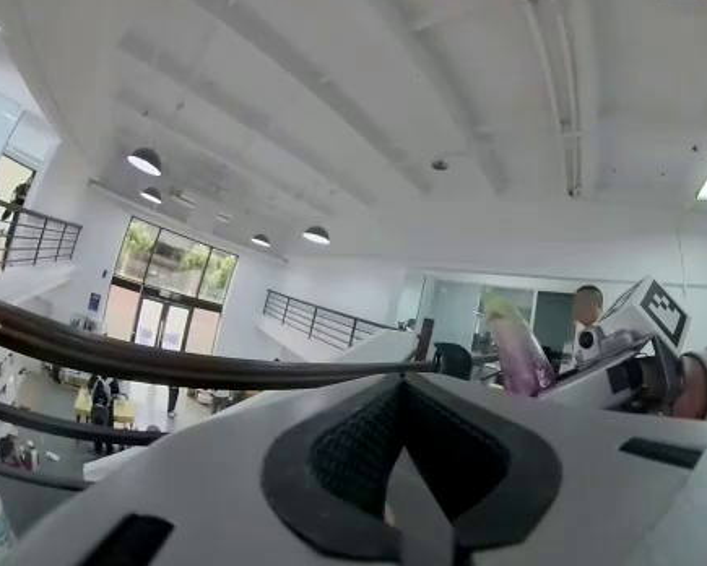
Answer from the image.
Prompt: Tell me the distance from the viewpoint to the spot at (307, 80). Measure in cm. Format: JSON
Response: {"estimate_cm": 250.6}

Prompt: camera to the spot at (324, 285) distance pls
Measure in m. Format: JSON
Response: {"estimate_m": 6.066}

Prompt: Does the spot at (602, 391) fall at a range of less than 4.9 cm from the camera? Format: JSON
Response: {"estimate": false}

